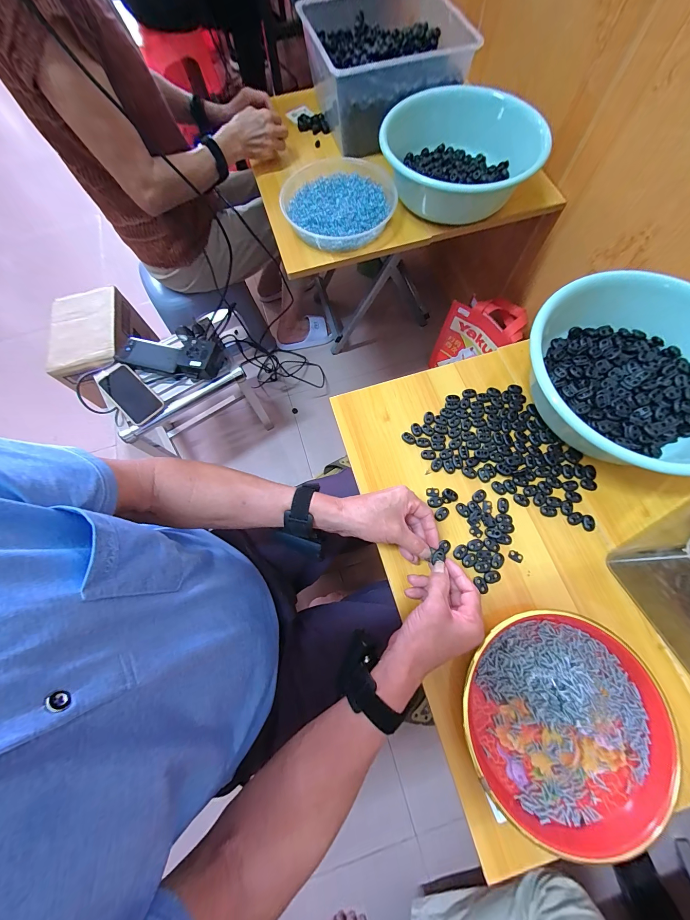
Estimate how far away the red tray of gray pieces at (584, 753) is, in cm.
35.5
